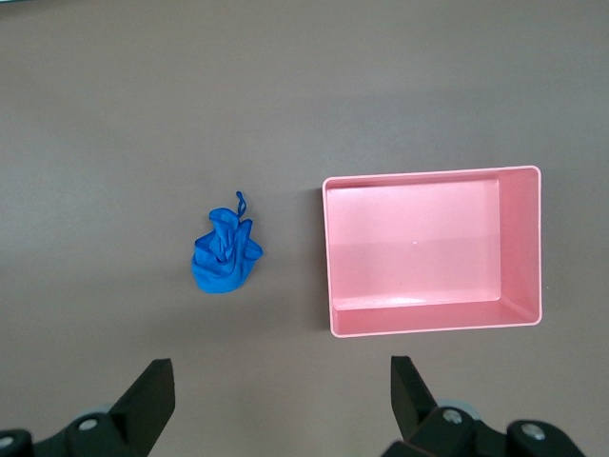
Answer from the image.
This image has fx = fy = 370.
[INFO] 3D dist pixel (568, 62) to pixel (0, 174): 99 cm.
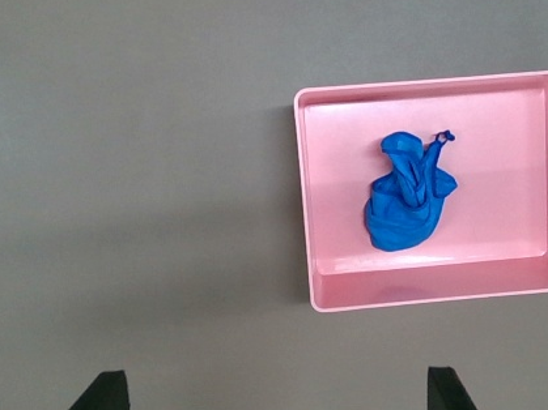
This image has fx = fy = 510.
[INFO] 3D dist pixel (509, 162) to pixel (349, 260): 23 cm.
